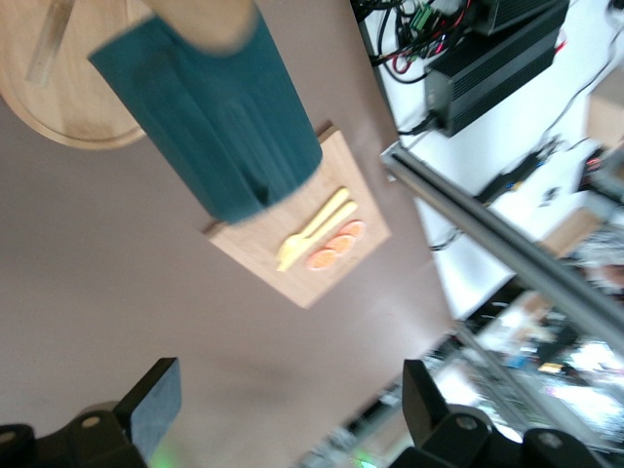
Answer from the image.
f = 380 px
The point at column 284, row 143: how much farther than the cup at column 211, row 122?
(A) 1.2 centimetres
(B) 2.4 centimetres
B
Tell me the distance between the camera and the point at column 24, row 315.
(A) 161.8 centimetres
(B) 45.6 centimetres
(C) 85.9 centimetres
B
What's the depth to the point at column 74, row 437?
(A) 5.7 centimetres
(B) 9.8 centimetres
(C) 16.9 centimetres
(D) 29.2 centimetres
B
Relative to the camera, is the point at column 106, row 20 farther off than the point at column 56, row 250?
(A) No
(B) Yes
A
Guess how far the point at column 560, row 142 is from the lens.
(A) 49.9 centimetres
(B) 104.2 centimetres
B
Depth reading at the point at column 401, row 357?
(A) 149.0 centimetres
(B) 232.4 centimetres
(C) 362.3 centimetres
A
